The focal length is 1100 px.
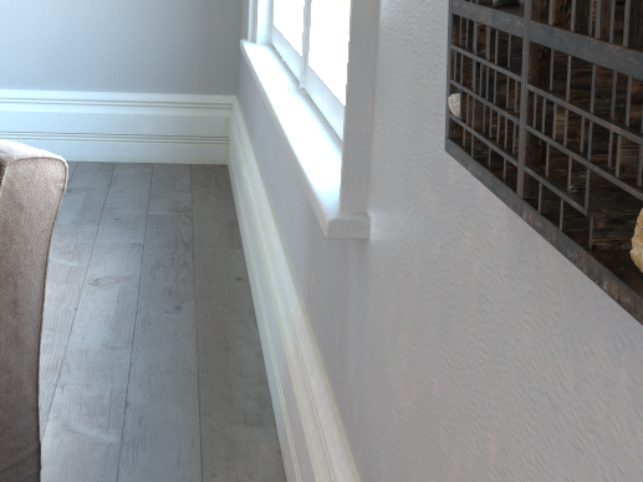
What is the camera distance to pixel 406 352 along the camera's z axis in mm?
1475

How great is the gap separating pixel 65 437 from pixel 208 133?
10.2 ft

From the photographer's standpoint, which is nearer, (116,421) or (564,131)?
(564,131)

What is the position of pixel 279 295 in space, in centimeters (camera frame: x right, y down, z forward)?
(-11, 14, 293)

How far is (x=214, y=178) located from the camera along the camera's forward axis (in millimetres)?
5325

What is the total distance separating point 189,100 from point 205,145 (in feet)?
0.82

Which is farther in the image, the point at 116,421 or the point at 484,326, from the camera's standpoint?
the point at 116,421

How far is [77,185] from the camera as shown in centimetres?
504

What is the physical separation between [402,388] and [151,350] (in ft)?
5.94

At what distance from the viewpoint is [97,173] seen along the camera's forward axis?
209 inches

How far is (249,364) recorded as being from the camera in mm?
3150

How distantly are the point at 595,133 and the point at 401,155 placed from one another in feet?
2.81

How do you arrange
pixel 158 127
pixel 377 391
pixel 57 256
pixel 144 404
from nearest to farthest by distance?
pixel 377 391 → pixel 144 404 → pixel 57 256 → pixel 158 127

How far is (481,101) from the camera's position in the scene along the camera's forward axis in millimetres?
904

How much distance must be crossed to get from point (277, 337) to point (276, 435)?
239 millimetres

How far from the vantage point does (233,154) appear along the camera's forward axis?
5.08 m

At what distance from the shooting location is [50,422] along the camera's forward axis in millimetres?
2716

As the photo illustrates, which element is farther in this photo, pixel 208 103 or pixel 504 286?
pixel 208 103

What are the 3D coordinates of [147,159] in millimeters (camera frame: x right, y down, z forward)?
(-889, -415, 5574)

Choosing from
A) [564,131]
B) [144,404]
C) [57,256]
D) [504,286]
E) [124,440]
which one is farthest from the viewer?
[57,256]

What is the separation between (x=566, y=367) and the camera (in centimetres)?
89

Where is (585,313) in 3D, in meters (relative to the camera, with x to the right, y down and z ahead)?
(0.20, 0.05, 0.85)
